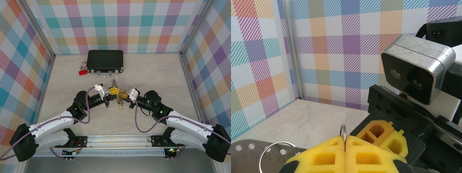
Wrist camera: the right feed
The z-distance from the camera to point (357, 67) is 744 mm.
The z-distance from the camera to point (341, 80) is 802 mm.
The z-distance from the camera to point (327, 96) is 876 mm.
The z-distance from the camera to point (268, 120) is 659 mm.
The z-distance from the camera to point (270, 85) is 728 mm.
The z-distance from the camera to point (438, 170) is 132 mm.
